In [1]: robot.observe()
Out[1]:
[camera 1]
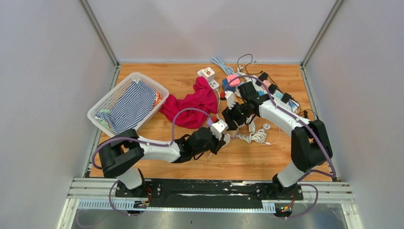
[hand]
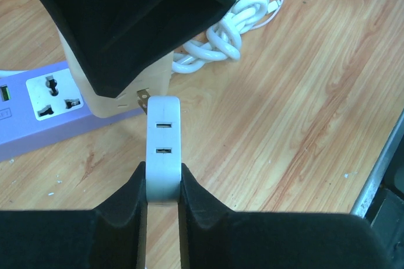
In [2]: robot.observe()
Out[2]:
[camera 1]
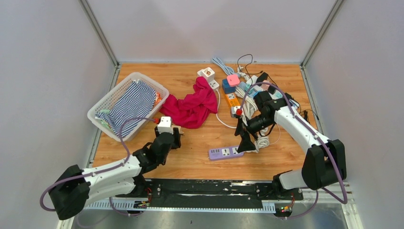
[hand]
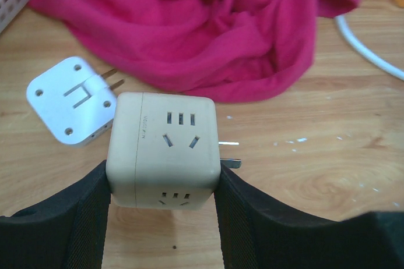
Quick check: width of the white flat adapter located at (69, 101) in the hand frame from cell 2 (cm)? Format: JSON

{"value_cm": 5.8}

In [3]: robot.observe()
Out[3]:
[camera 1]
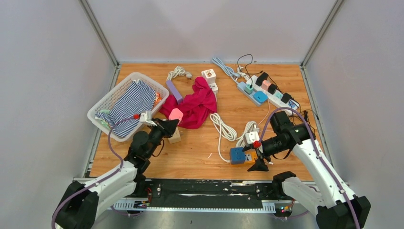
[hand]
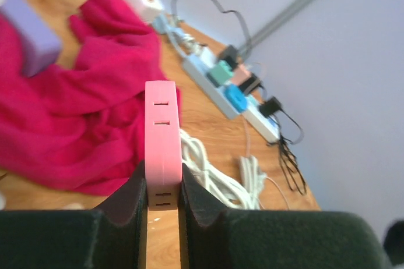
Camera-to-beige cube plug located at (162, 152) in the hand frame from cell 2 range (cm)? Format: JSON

{"value_cm": 12.3}

